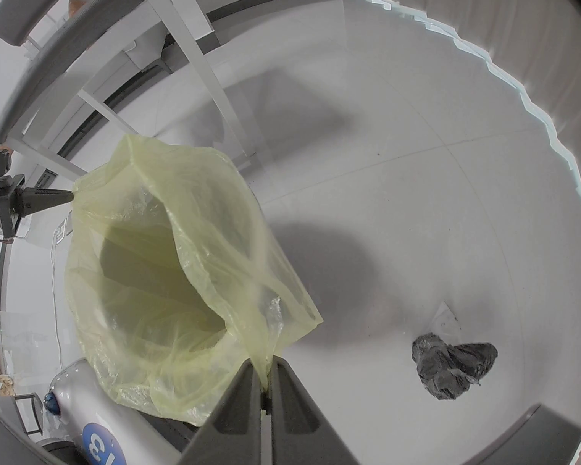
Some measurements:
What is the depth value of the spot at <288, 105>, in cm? 52 cm.
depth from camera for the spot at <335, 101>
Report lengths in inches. 20 in.
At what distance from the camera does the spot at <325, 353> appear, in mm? 318 mm.
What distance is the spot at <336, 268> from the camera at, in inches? 14 in.
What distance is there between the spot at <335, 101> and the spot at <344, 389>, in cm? 67 cm.
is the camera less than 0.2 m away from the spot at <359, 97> No.
